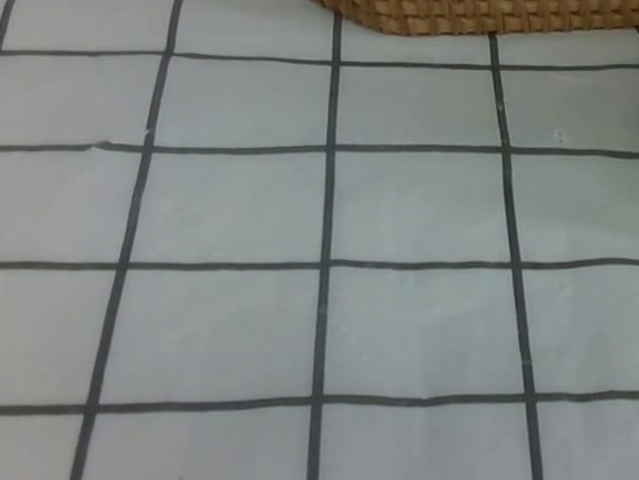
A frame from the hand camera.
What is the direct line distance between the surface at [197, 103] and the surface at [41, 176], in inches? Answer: That's roughly 1.8 inches.
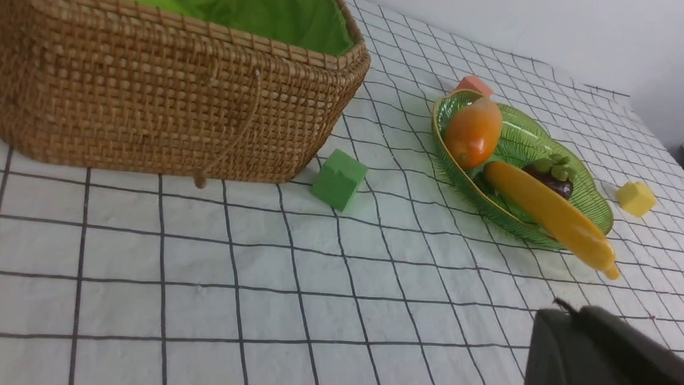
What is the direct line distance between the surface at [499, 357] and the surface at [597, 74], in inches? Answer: That's roughly 33.1 inches.
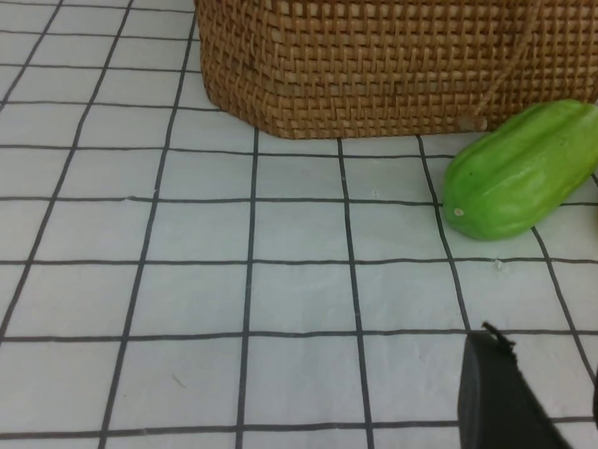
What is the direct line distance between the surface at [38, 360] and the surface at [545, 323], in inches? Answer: That's roughly 8.3 inches.
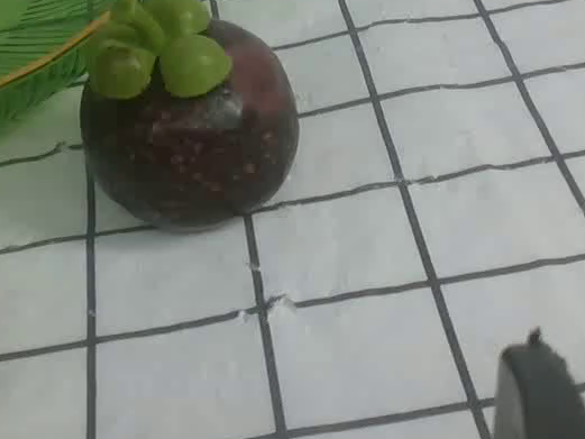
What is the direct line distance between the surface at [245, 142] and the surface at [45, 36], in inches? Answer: That's roughly 5.6 inches.
